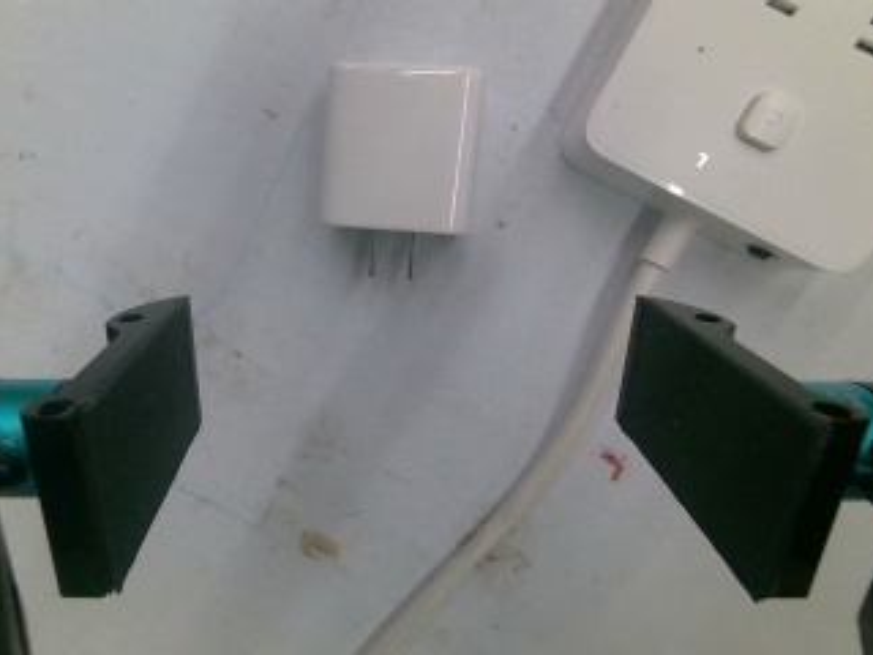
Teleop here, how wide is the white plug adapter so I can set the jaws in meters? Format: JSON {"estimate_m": 0.044}
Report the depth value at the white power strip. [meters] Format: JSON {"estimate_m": 0.155}
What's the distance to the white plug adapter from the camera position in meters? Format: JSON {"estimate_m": 0.172}
